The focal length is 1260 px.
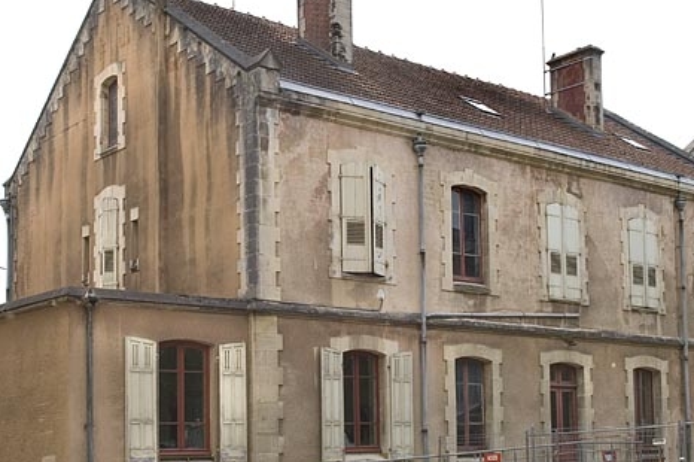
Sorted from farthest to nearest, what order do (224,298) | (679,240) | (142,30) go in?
1. (679,240)
2. (142,30)
3. (224,298)

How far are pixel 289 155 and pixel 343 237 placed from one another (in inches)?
60.0

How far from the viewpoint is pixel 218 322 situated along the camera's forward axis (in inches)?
684

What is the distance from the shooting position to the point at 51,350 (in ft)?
53.1

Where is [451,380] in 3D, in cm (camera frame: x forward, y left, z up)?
(2013, -167, -239)

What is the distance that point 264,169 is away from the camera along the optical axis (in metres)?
18.1

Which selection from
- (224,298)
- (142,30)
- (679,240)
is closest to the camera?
(224,298)

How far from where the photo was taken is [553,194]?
884 inches

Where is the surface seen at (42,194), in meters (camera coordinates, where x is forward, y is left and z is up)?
(22.99, 5.56, 0.67)

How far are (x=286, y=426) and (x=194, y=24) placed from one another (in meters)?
6.35

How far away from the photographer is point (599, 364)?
2270cm

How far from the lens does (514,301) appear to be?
2141cm

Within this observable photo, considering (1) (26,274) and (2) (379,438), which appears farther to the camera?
(1) (26,274)

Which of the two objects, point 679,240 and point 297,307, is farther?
point 679,240

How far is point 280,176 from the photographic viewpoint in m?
18.3

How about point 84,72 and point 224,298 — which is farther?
point 84,72

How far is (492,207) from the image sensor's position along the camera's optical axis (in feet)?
69.5

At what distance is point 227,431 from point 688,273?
11.5 m

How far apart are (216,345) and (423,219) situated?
442cm

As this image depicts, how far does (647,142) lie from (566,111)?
224 centimetres

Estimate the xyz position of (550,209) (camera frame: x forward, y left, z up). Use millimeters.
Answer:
(22277, -3577, 379)

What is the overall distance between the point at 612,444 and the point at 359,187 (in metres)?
5.70

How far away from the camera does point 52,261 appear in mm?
22521
